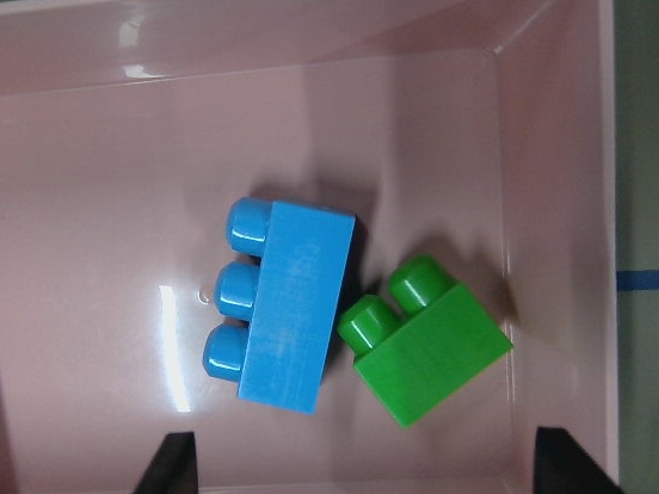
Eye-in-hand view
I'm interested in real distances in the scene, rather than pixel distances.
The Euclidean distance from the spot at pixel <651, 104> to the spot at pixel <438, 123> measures 3.9 inches.
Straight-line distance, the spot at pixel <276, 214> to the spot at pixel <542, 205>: 4.4 inches.
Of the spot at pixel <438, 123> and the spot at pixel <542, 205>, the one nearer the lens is the spot at pixel <542, 205>.
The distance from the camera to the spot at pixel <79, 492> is 12.2 inches.
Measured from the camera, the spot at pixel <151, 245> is 11.1 inches away.
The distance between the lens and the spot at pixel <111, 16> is 7.2 inches.
